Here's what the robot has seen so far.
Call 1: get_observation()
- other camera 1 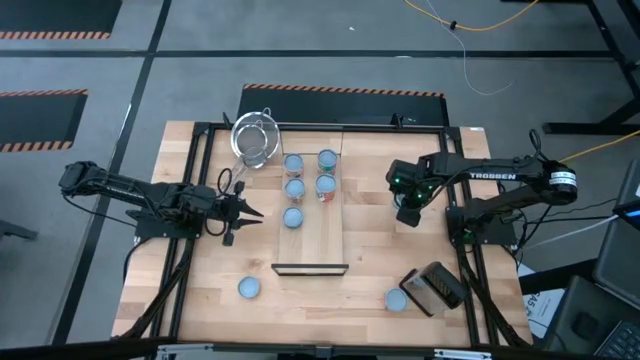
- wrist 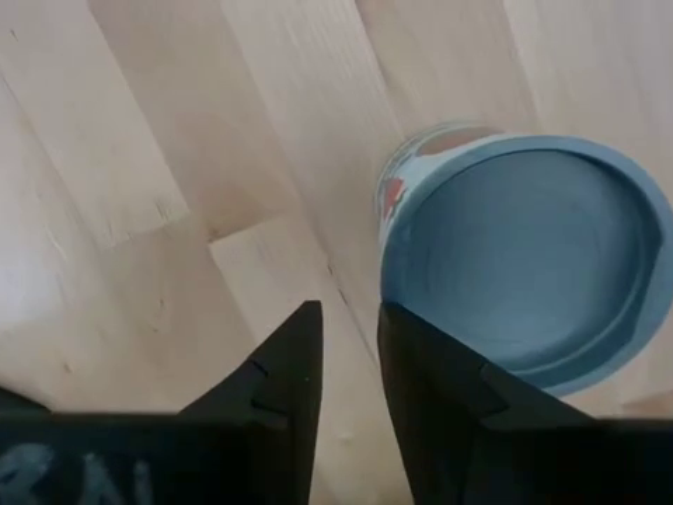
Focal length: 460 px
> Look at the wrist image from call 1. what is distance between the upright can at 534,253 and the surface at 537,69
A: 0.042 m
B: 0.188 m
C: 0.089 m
C: 0.089 m
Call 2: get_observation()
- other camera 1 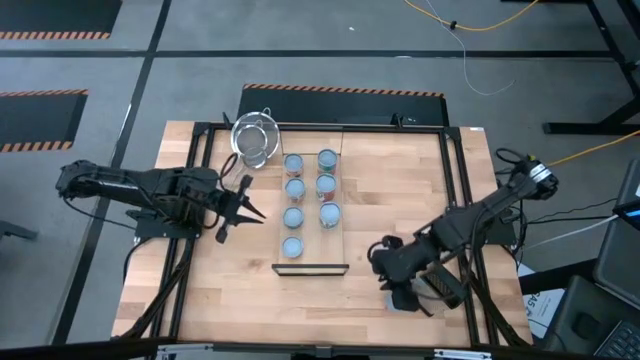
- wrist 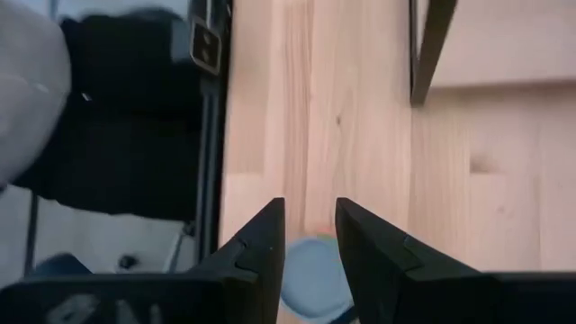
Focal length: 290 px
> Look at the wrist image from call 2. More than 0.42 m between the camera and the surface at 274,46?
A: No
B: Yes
A: No
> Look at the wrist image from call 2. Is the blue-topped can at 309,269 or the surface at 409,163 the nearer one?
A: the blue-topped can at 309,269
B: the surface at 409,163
A: the blue-topped can at 309,269
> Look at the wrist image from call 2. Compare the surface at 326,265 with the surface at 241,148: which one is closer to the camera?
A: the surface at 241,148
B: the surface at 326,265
B: the surface at 326,265
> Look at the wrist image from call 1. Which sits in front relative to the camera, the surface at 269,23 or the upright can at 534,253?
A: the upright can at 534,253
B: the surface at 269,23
A: the upright can at 534,253
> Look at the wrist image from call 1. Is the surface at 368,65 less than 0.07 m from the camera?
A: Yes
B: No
B: No
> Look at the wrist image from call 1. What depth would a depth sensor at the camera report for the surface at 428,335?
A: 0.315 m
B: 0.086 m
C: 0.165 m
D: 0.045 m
B: 0.086 m
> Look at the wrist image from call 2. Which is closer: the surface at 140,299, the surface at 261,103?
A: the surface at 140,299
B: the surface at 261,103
A: the surface at 140,299
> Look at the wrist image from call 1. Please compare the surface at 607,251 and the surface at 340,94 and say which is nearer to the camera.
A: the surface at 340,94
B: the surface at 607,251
B: the surface at 607,251
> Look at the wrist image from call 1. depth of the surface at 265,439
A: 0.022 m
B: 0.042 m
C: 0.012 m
B: 0.042 m
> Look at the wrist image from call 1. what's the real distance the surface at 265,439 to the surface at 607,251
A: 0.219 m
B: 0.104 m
B: 0.104 m
